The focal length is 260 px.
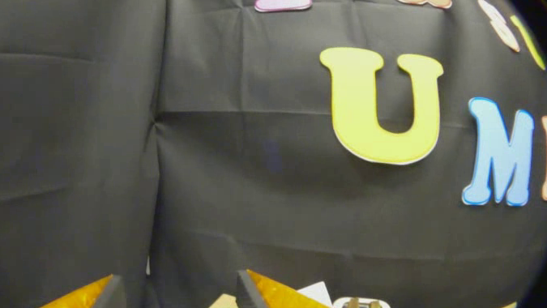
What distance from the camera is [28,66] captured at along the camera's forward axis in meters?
0.382

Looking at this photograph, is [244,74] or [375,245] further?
[244,74]

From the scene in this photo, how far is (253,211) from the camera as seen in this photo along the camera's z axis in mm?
723

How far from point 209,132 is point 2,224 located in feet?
2.170

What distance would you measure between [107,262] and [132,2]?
1.009m

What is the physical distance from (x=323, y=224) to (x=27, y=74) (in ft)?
2.909

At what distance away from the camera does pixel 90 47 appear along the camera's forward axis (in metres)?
0.542

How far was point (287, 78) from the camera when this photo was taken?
0.708 metres

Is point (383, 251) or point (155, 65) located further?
point (155, 65)

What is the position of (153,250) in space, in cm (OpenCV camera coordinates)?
(-41.8, 40.6, 81.2)

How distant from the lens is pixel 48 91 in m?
0.445

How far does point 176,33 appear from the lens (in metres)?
0.813

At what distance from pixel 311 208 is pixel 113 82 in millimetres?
699

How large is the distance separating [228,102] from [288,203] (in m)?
0.371

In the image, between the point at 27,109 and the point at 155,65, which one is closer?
the point at 27,109

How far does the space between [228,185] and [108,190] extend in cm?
36.0

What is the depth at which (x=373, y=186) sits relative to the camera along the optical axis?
2.105ft

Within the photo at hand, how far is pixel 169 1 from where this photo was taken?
0.811 m

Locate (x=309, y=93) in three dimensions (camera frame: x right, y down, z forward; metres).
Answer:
(0.105, -0.183, 0.691)

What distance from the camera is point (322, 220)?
0.674 meters

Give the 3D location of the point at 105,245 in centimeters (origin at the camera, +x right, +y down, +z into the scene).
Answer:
(-48.7, 32.4, 61.3)
